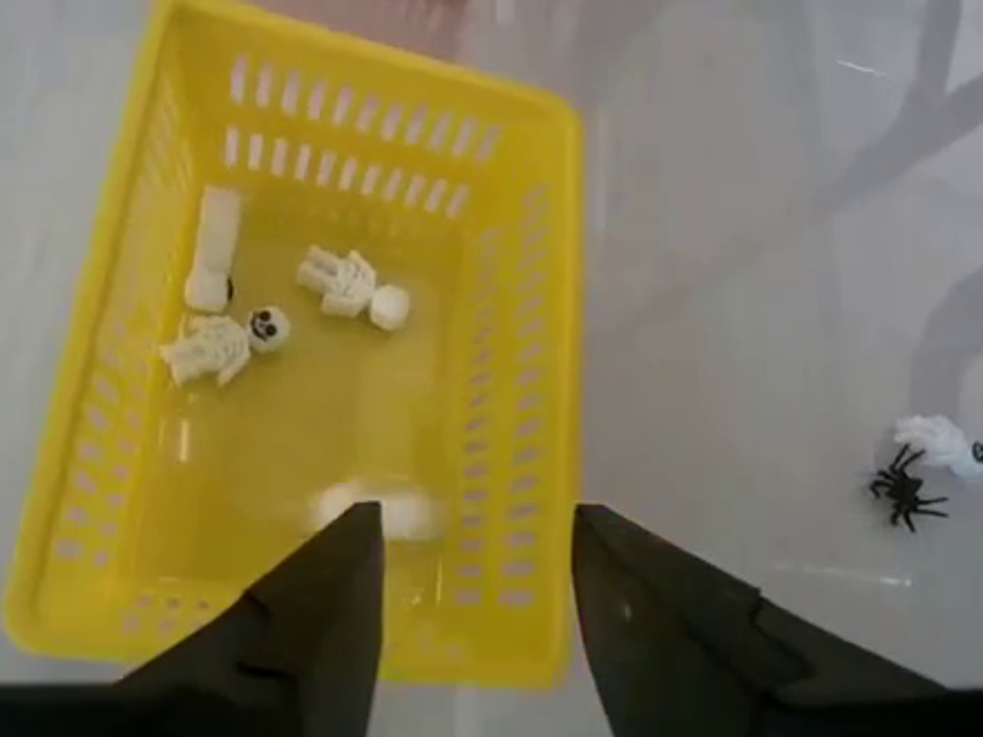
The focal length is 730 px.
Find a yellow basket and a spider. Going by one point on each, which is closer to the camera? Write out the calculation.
Yellow basket: pixel (396, 157), depth ≈ 21.4 cm
Spider: pixel (892, 481), depth ≈ 26.4 cm
Compare the depths: 21.4 < 26.4
Answer: yellow basket
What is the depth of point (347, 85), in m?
0.191
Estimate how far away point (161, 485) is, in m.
0.192
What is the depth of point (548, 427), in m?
0.175
